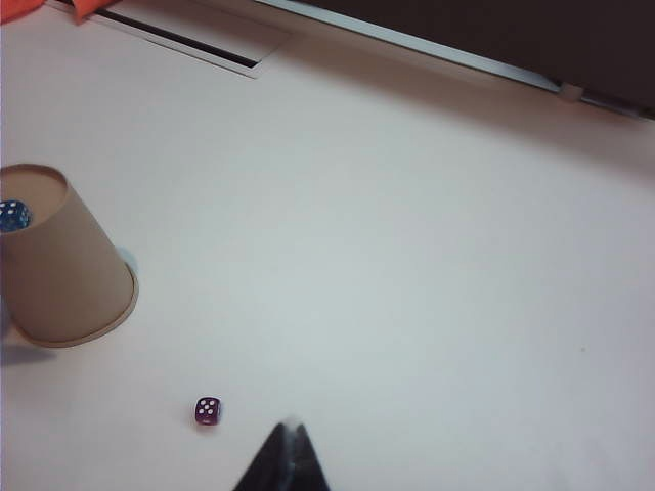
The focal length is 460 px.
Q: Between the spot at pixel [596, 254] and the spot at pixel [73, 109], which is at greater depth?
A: spot at pixel [73, 109]
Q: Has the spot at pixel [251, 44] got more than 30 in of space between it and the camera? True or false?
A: False.
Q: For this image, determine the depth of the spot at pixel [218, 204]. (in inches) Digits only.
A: 14.8
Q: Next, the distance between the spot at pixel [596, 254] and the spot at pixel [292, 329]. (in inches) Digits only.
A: 9.8
